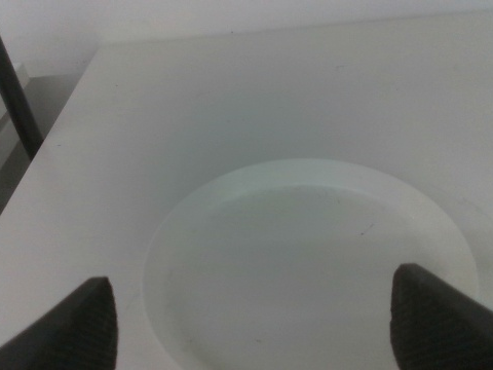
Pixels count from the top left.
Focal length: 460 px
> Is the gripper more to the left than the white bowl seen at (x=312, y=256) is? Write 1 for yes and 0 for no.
1
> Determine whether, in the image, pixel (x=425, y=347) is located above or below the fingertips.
below
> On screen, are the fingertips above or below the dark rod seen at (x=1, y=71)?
below
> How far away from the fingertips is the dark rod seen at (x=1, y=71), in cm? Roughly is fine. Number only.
36
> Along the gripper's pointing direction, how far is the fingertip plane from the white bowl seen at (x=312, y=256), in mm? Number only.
152
